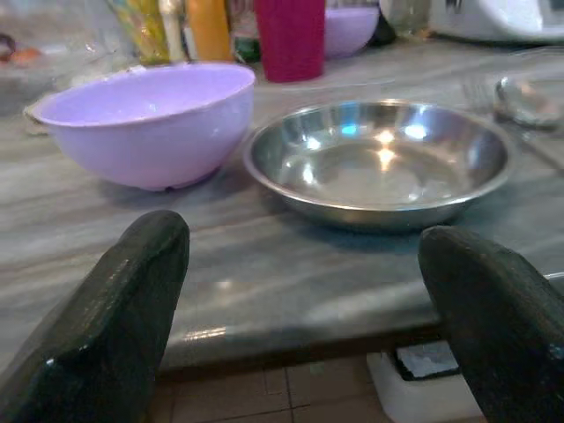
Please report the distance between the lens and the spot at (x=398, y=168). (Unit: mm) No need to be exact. 249 mm
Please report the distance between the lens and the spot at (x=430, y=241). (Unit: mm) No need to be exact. 95 mm
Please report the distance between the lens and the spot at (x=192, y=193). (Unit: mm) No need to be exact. 251 mm
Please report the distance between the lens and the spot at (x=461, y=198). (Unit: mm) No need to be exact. 169 mm
